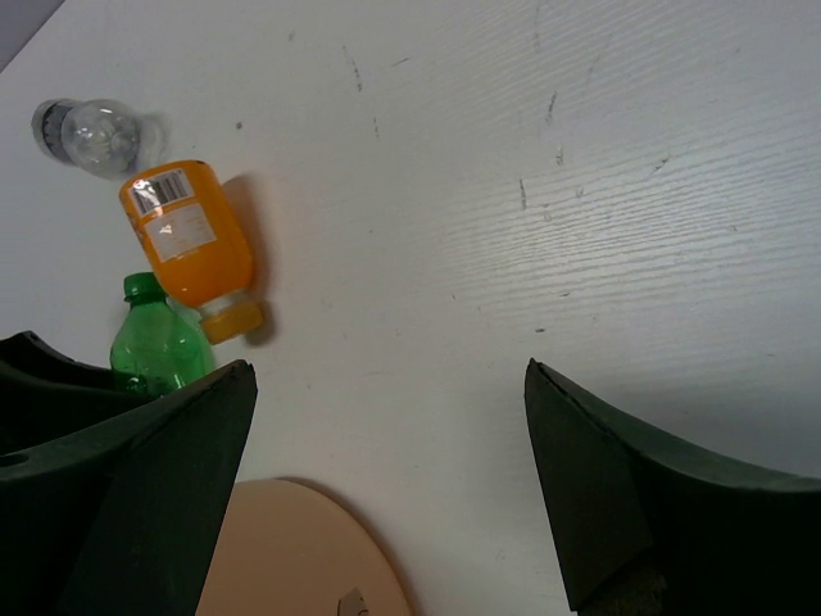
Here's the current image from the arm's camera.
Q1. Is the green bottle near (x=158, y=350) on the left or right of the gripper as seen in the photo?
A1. left

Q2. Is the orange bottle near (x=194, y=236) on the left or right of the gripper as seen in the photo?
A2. left

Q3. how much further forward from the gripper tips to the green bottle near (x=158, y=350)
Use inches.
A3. 4.6in

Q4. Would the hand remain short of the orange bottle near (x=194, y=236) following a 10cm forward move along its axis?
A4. yep

